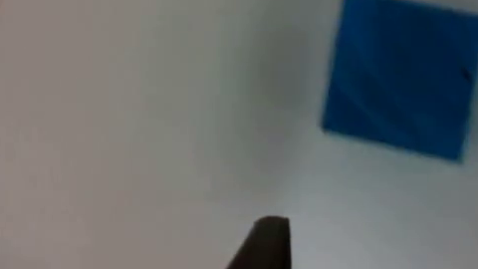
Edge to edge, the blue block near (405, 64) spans 5 cm.
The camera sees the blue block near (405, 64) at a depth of 21 cm.
